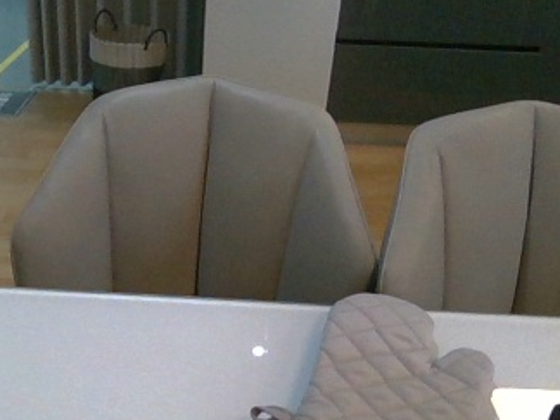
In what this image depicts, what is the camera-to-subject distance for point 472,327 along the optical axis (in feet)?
2.543

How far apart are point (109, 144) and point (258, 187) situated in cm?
19.8

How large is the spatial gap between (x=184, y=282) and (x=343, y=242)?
0.761 ft

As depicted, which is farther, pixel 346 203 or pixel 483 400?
pixel 346 203

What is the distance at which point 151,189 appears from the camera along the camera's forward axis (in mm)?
892

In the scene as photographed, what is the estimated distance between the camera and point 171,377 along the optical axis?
0.642 metres

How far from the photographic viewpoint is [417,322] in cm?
72.2

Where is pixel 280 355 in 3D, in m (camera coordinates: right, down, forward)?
(0.000, 0.146, 0.689)

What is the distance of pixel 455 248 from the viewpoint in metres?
0.923

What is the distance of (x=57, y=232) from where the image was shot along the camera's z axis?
84.1cm

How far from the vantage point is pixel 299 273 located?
908 millimetres

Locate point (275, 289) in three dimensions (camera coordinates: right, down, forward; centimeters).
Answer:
(-0.7, 10.8, 93.7)

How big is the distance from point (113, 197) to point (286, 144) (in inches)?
9.17

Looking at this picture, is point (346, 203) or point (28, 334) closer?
point (28, 334)

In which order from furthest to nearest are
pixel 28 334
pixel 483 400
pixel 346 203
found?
pixel 346 203, pixel 28 334, pixel 483 400

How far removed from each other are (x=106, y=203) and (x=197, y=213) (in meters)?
0.122

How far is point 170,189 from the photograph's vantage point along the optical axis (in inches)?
35.33

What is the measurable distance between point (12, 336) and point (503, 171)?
0.634m

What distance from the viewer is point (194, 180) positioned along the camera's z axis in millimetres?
906

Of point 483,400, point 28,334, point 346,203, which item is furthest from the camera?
point 346,203

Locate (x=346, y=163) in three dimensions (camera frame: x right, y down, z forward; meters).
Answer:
(0.082, -0.057, 0.901)

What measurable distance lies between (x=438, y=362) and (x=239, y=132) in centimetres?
38.8
